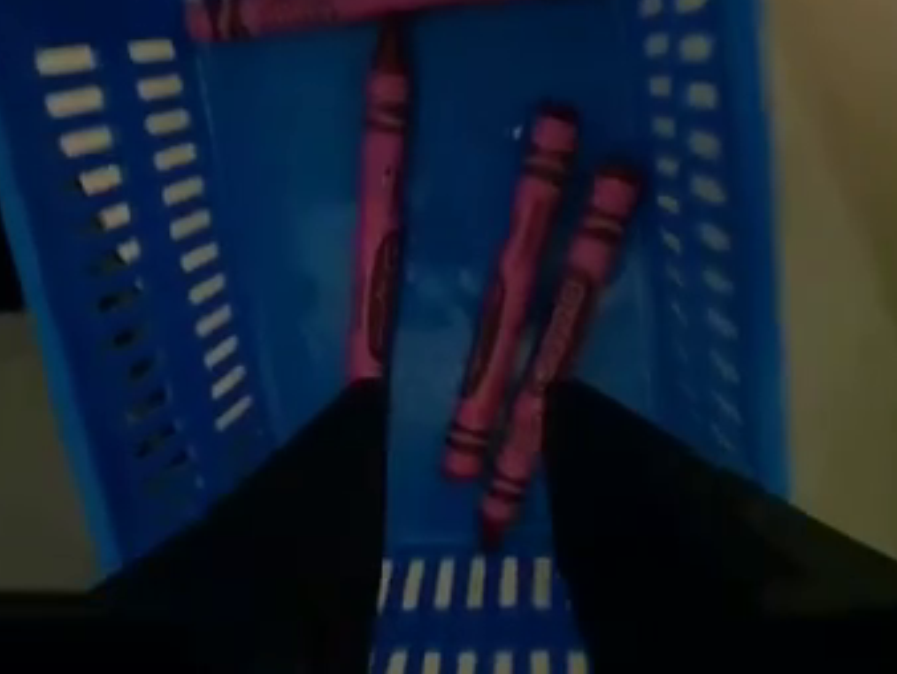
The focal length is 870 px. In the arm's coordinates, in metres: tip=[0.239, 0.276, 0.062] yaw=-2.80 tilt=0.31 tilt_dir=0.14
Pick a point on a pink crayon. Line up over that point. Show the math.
Pink crayon: pixel (614, 192)
Going straight down, the gripper lands at: (545, 254)
Offset right in the image ~ 0.012 m
Offset up in the image ~ 0.013 m
Image right, in the arm's axes = (cos(yaw), sin(yaw)) = (cos(-2.80), sin(-2.80)) = (-0.942, -0.335)
Image up, in the arm's axes = (-sin(yaw), cos(yaw)) = (0.335, -0.942)
Move = offset right * image right + offset up * image up = 0.012 * (-0.942, -0.335) + 0.013 * (0.335, -0.942) = (-0.007, -0.016) m
New position = tip + move = (0.239, 0.276) + (-0.007, -0.016) = (0.232, 0.260) m
Distance to move = sqrt((-0.007)**2 + (-0.016)**2) = 0.017 m
Lined up before the move (within 0.02 m)? 0.017 < 0.02, so yes
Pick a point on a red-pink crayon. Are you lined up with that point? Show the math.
Red-pink crayon: pixel (550, 152)
Going straight down, the gripper lands at: (545, 254)
Offset right in the image ~ 0.000 m
Offset up in the image ~ 0.020 m
Image right, in the arm's axes = (cos(yaw), sin(yaw)) = (cos(-2.80), sin(-2.80)) = (-0.942, -0.335)
Image up, in the arm's axes = (-sin(yaw), cos(yaw)) = (0.335, -0.942)
Move = offset right * image right + offset up * image up = 0.000 * (-0.942, -0.335) + 0.020 * (0.335, -0.942) = (0.007, -0.019) m
New position = tip + move = (0.239, 0.276) + (0.007, -0.019) = (0.246, 0.257) m
Distance to move = sqrt(0.007**2 + (-0.019)**2) = 0.02025 m
Lined up (within 0.02 m)? 0.02025 >= 0.02, so no
